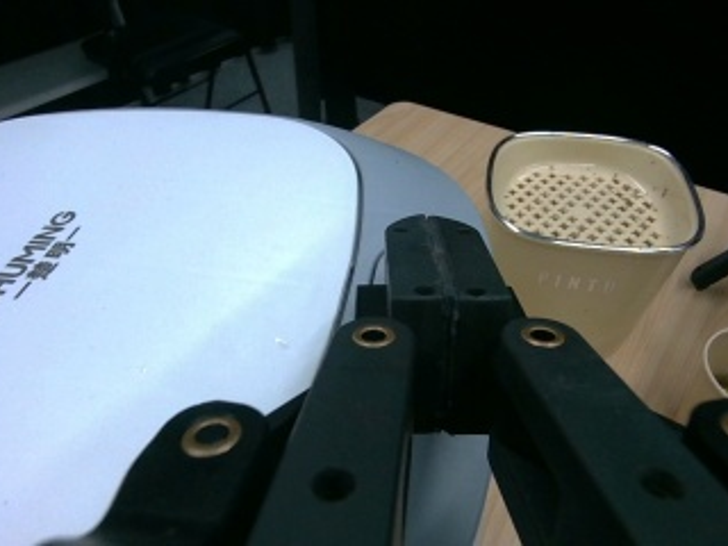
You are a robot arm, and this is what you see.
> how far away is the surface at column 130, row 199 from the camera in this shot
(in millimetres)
152 millimetres
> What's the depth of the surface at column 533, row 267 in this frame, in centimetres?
32.8 centimetres
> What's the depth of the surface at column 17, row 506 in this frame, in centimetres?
9.4 centimetres
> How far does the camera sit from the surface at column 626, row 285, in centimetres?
31.6 centimetres
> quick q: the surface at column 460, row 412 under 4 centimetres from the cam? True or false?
false
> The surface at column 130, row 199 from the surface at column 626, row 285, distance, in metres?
0.296 metres
